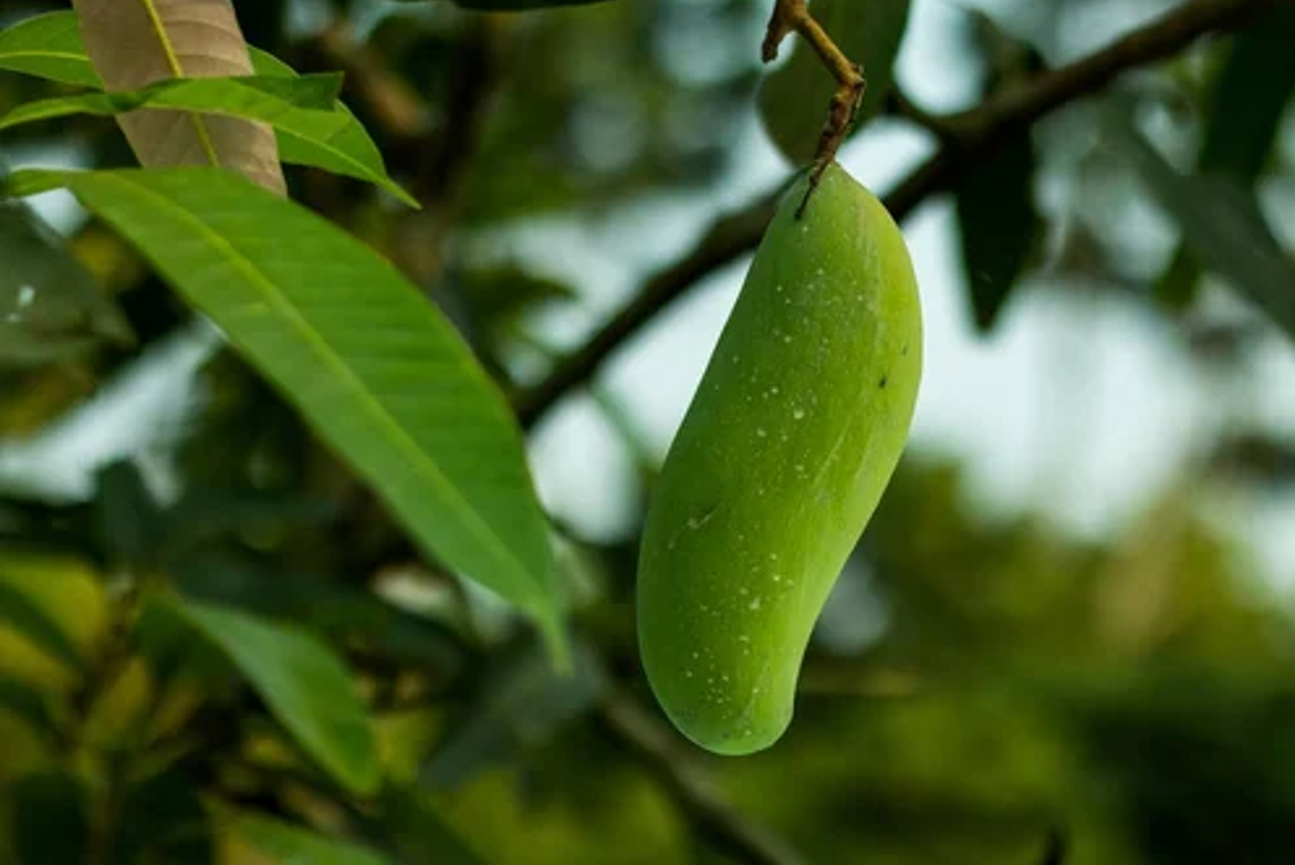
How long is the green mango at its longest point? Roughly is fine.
~13 centimeters
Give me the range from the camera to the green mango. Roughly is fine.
~65 centimeters
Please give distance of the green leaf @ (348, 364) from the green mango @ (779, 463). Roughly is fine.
~11 centimeters
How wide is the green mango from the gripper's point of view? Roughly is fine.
~5 centimeters
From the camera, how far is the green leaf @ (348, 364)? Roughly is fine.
~59 centimeters
